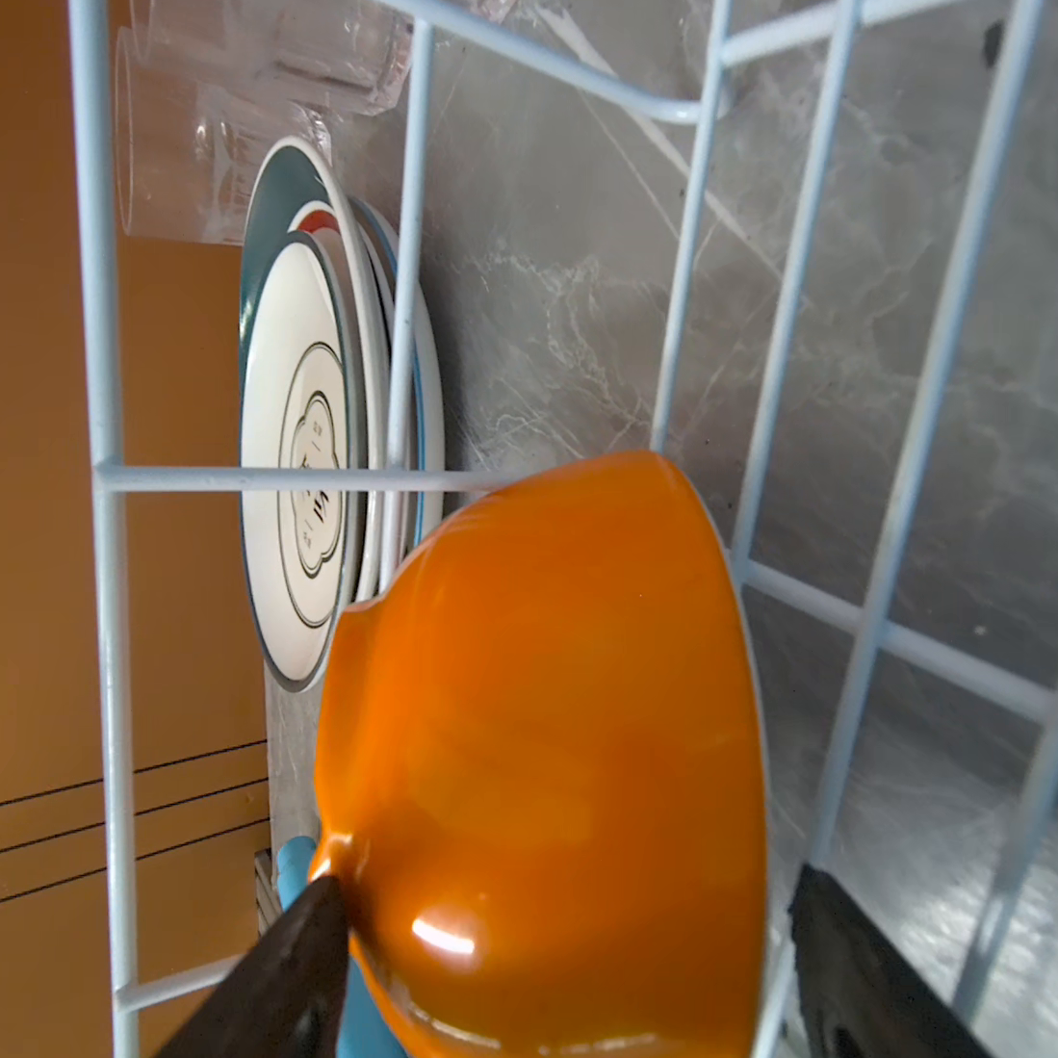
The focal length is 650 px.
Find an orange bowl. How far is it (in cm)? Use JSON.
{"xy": [547, 724], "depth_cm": 8.4}
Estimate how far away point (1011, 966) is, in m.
0.11
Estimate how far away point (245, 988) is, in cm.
7.1
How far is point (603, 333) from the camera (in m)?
0.18
